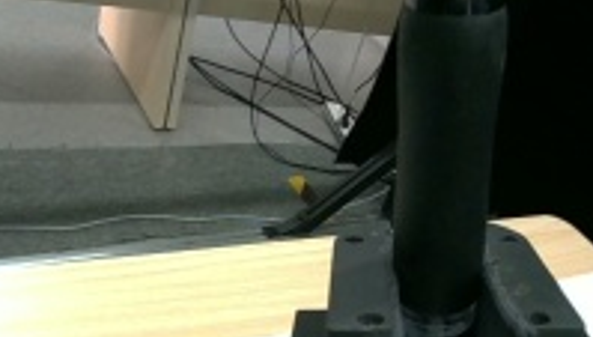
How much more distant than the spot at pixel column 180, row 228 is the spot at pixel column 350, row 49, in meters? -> About 0.75 m.
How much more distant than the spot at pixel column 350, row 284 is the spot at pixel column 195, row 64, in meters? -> About 2.13 m.
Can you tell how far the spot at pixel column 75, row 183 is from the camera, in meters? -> About 1.57 m.
